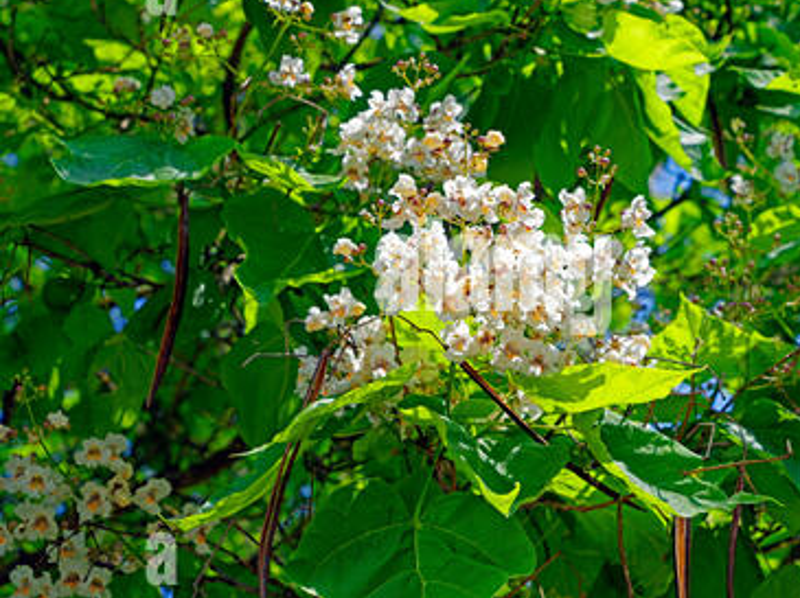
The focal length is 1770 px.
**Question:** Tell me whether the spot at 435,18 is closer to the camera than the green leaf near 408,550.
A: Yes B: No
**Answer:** B

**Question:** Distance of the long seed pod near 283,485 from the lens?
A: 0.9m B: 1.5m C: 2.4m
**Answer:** B

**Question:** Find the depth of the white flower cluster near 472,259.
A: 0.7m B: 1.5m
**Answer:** B

